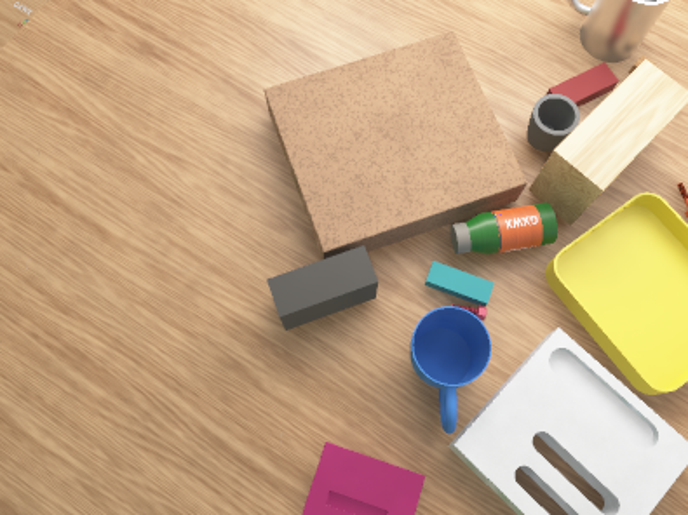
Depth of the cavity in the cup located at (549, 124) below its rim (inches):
1.7
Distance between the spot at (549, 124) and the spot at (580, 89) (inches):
2.0
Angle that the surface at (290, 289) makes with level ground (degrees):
0
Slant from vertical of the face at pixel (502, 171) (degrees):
90
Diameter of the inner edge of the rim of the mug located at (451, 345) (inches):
2.7
